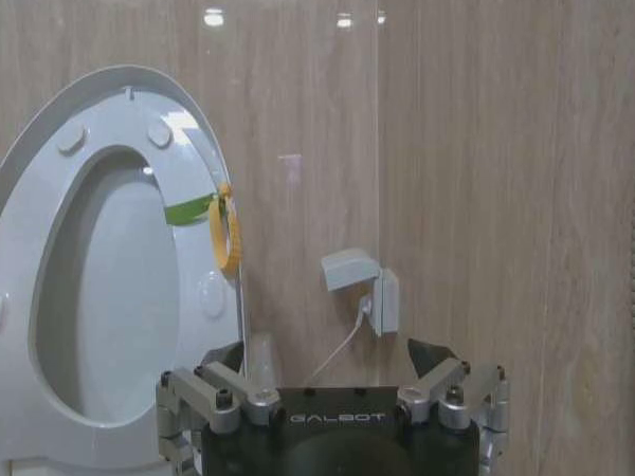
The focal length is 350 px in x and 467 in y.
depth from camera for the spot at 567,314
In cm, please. 29.2
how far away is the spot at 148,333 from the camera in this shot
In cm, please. 52.3
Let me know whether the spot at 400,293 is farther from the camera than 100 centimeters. no
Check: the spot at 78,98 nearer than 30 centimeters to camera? no
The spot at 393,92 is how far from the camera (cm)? 71.8
